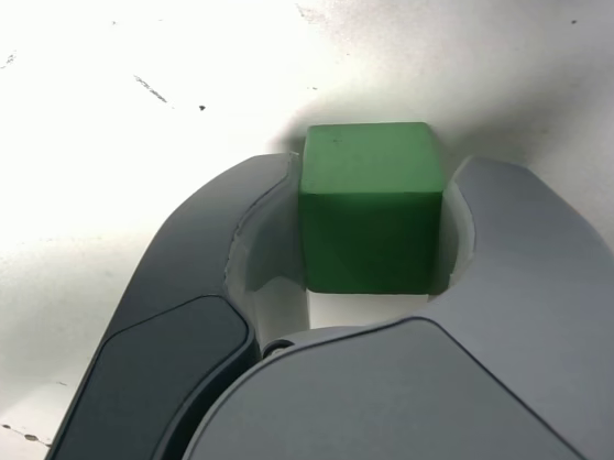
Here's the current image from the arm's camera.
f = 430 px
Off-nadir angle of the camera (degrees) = 41
